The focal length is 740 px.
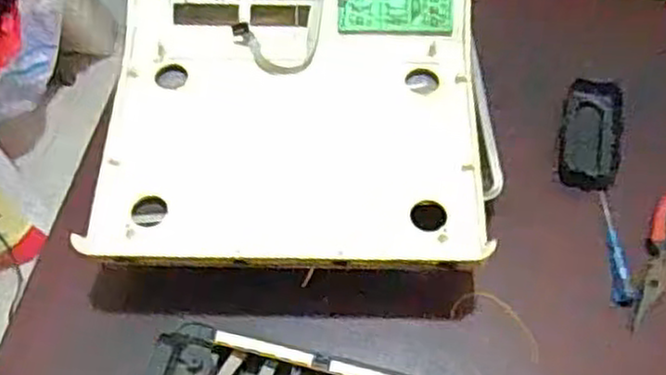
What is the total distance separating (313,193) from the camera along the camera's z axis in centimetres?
66.3

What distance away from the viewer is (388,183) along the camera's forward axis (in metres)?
0.661

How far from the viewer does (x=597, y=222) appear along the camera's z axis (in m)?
0.686

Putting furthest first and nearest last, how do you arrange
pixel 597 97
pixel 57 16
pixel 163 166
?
pixel 57 16
pixel 597 97
pixel 163 166

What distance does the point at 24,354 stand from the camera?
0.614 m

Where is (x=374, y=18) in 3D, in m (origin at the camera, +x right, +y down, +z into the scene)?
(0.040, -0.164, 0.739)

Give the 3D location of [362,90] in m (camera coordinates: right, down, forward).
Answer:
(0.027, -0.092, 0.720)

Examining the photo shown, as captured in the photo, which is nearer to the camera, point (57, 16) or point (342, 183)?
point (342, 183)

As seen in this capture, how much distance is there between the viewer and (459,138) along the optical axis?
67.2cm

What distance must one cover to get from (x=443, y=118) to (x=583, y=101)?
0.161 m

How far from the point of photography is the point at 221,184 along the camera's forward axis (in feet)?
2.177

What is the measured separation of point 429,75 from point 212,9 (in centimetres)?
22.5

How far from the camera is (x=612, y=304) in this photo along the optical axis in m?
0.648

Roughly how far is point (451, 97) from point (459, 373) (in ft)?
0.833

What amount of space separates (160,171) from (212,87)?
0.106m

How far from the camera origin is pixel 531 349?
2.074 feet

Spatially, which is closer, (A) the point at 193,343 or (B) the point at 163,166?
(A) the point at 193,343

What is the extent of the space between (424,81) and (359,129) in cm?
8.0

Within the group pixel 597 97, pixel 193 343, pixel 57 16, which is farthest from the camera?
pixel 57 16

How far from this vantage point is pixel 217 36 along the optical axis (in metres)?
0.736

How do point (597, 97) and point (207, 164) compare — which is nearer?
point (207, 164)

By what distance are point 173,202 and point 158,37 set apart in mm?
185

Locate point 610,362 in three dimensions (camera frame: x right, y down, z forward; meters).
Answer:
(0.236, 0.150, 0.628)
